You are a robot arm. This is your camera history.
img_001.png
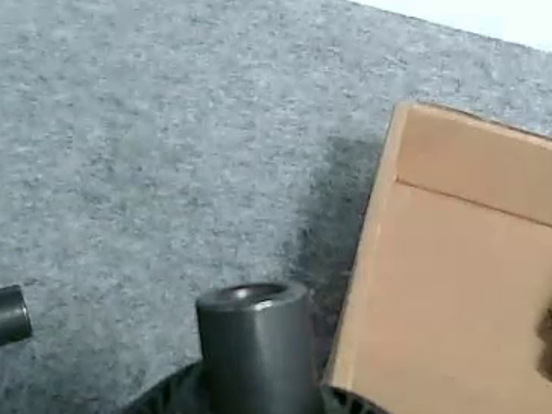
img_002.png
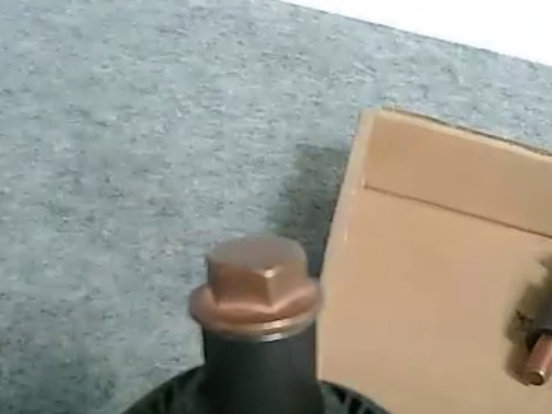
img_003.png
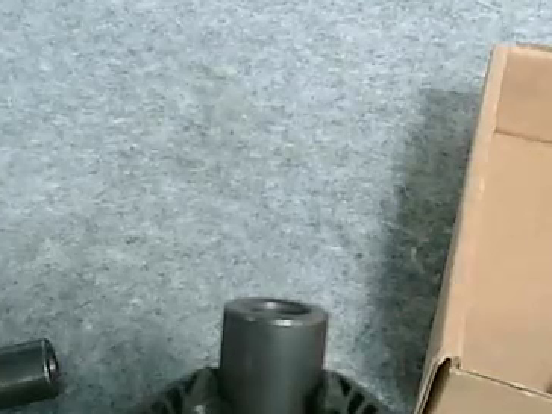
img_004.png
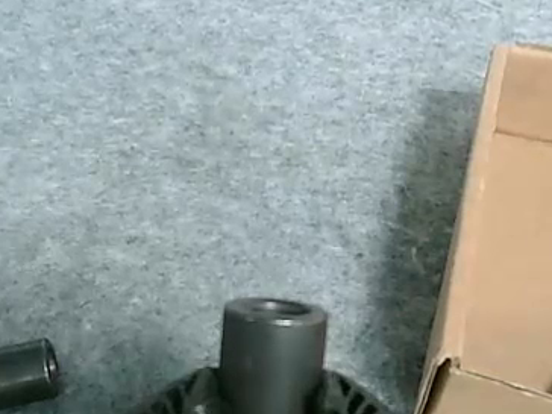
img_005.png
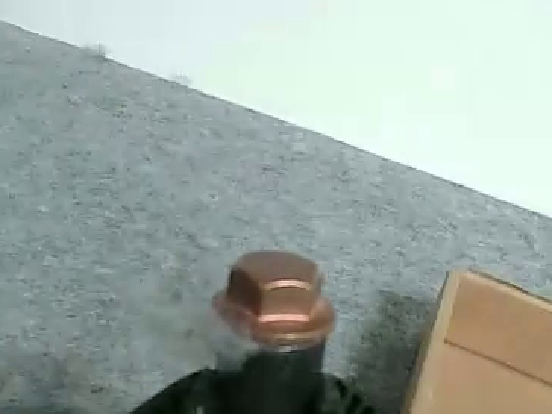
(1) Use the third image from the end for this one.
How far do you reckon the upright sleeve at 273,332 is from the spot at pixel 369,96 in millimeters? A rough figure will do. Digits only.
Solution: 205
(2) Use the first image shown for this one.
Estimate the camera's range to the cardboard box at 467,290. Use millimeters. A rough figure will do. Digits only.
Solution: 267
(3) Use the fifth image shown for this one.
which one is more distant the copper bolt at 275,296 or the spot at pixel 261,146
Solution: spot at pixel 261,146
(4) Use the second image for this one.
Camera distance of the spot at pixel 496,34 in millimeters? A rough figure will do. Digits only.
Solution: 434
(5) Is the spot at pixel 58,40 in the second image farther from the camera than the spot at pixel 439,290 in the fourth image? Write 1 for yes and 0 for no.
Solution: 1
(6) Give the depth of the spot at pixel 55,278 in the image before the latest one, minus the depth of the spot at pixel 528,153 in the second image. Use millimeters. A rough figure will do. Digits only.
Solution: -55
